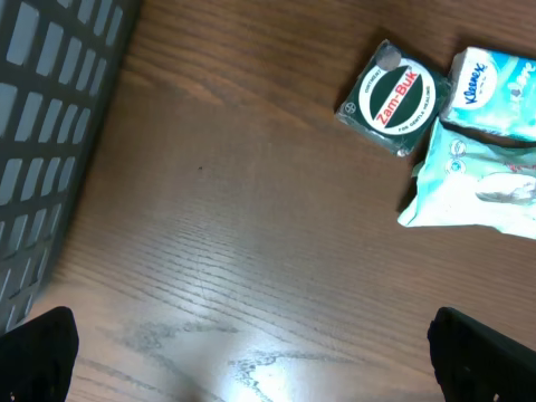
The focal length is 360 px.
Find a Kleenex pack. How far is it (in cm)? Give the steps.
Pixel: (508, 87)
Edges: (495, 133), (513, 56)
Apparent span = sqrt((513 - 495)**2 + (133 - 56)**2) = 79 px
Real span ~ 5.4 cm
Distance from the camera = focal length * real span / apparent span = 360 * 5.4 / 79 = 24.6 cm
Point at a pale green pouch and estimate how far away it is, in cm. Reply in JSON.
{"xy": [494, 185], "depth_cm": 25.8}
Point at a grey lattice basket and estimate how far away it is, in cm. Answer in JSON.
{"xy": [5, 63], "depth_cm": 15.4}
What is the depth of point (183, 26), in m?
0.295
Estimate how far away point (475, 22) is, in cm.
28.2
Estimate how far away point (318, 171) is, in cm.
29.9
